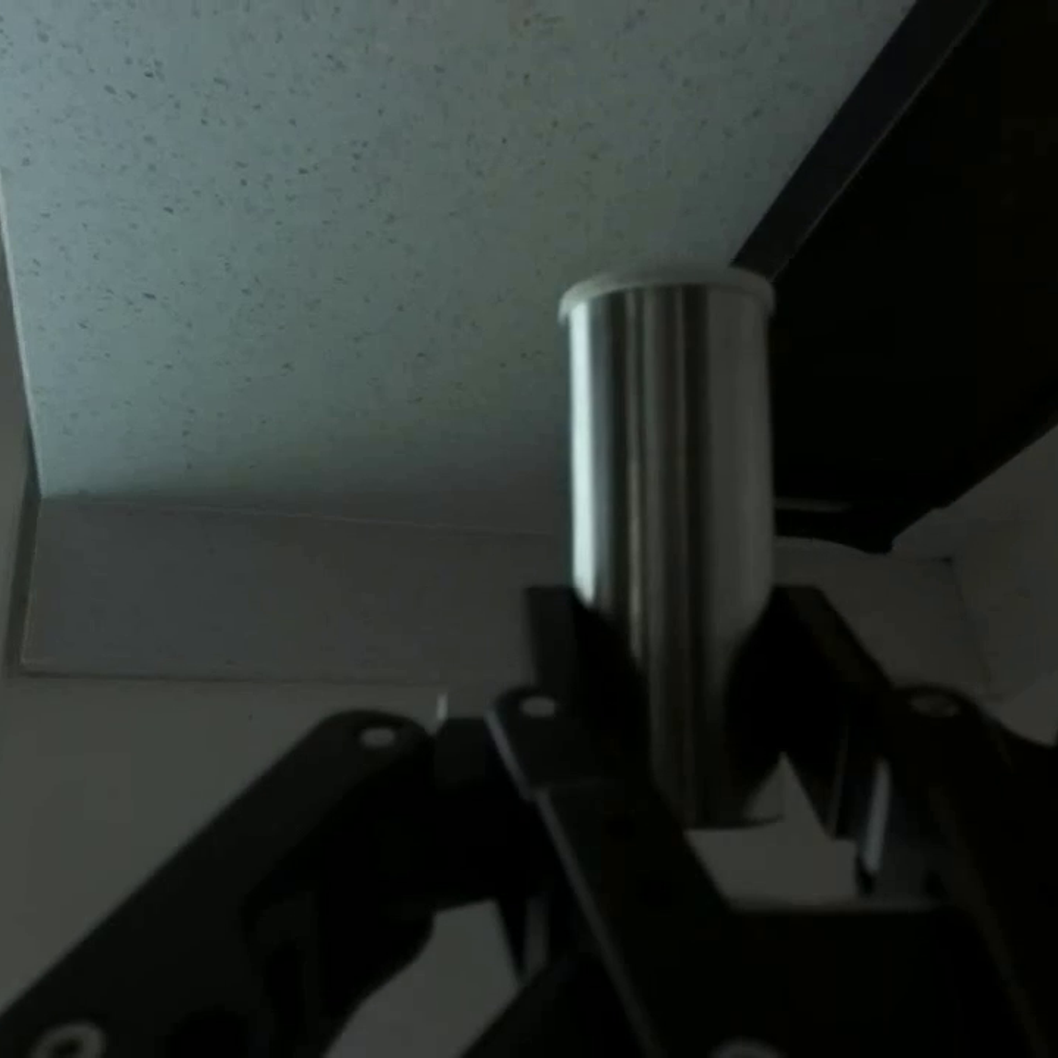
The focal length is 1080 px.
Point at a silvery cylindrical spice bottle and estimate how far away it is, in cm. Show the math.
Pixel: (673, 441)
Edge pixels: (570, 547), (772, 546)
Size in the image = √((772 − 570)² + (547 − 546)²) = 202 px
Real size ≈ 2.9 cm
Depth = focal length × real size ÷ size in the image = 1080 × 2.9 ÷ 202 = 15.5 cm
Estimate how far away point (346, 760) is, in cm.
11.4
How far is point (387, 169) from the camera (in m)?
0.423
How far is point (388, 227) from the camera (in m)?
0.451
